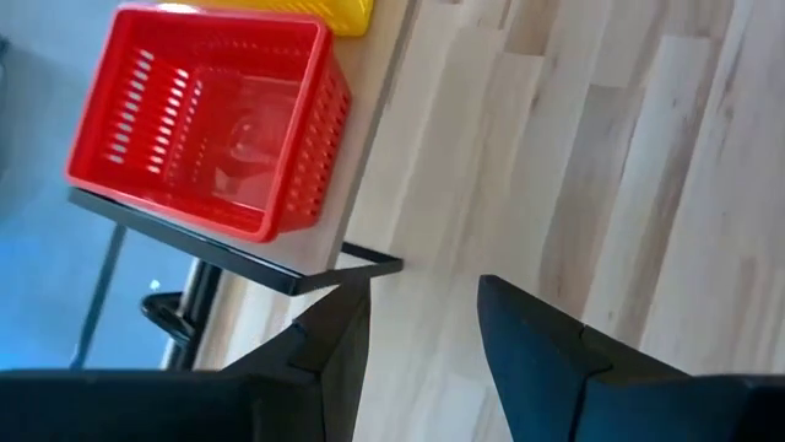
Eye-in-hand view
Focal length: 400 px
Ignoring the half of the frame that the red basket located at (214, 120) is in, which half remains to look at, right or left?
Right.

With the least rotation, the arm should get the red basket located at (214, 120) off the edge of the image. Should the camera yaw left or right?
Right.

